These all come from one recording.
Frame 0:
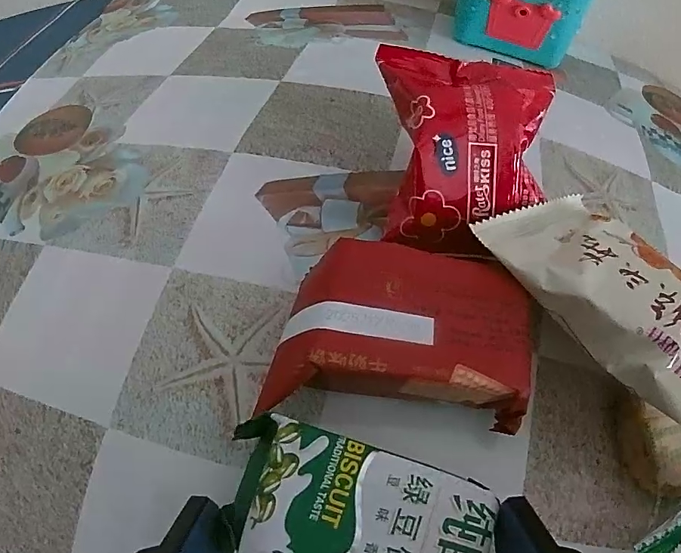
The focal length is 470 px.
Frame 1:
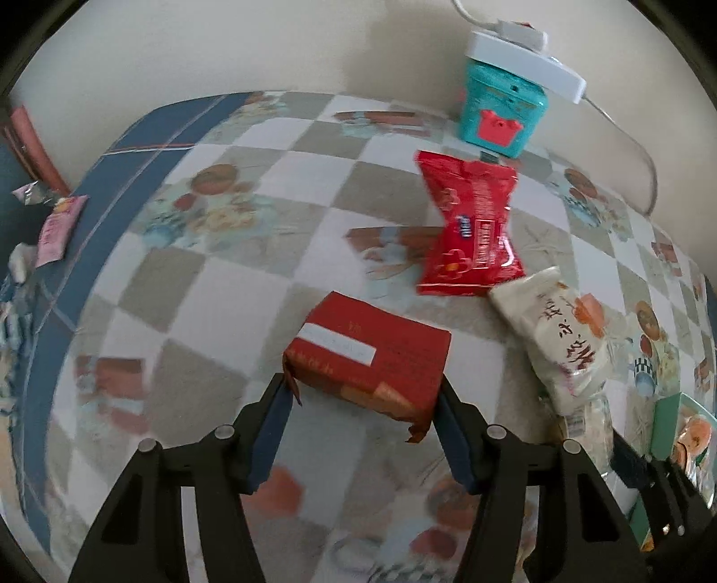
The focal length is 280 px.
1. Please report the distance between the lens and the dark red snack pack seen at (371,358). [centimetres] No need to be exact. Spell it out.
Eleven centimetres
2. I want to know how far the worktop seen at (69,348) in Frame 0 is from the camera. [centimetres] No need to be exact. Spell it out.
Fourteen centimetres
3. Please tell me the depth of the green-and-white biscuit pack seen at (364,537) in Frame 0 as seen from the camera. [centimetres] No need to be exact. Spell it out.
Nine centimetres
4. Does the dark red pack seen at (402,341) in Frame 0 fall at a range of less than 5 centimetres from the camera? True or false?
False
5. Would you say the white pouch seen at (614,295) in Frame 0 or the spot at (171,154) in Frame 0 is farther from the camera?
The spot at (171,154) in Frame 0
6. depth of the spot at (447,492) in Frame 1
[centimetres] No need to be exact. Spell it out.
Eleven centimetres
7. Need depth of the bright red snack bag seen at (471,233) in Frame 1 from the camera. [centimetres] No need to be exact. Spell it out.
Thirteen centimetres
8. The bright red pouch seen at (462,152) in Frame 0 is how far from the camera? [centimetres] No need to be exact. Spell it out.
Fourteen centimetres
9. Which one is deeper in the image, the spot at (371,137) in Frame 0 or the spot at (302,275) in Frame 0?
The spot at (371,137) in Frame 0
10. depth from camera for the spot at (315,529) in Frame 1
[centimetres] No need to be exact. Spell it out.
Eleven centimetres
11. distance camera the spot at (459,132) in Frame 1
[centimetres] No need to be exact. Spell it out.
Twenty-three centimetres
